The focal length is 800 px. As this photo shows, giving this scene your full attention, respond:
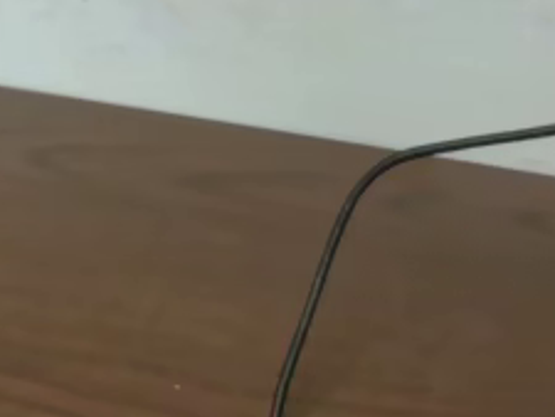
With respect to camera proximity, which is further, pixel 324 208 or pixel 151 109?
pixel 151 109

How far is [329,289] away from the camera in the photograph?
443 millimetres

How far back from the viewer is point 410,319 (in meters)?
0.425

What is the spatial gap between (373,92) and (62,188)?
9.33 inches

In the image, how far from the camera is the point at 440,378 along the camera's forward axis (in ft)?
1.253

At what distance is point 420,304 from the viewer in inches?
17.24

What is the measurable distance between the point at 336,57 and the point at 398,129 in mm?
72

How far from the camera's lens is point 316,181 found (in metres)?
0.562

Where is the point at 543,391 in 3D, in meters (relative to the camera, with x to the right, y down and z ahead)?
(0.132, 0.090, 0.380)

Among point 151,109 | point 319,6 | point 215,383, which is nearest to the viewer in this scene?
point 215,383

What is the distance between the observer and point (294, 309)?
423 millimetres

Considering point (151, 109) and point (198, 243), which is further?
point (151, 109)

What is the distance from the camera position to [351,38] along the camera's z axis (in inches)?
23.22

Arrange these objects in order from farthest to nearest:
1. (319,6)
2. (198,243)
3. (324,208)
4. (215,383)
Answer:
(319,6), (324,208), (198,243), (215,383)

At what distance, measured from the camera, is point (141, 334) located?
393 millimetres

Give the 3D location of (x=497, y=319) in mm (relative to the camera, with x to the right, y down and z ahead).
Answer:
(122, 62, 432)

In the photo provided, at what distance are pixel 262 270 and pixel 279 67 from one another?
8.20 inches

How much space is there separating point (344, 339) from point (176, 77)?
0.297 meters

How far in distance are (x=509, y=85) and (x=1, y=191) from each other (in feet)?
1.175

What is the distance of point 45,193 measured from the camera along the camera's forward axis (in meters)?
0.508

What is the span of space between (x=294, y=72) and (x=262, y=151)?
0.215 feet

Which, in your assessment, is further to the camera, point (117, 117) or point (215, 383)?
point (117, 117)

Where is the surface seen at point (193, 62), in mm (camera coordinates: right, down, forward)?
(-61, -108, 618)
